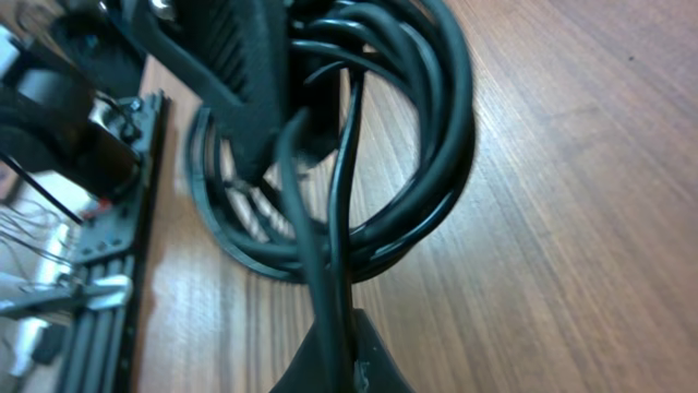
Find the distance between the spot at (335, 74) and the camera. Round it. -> 4 inches.
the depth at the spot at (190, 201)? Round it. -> Somewhere near 15 inches.
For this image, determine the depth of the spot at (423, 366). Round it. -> 10 inches or so.
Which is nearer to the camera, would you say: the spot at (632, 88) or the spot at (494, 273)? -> Pretty sure it's the spot at (494, 273).
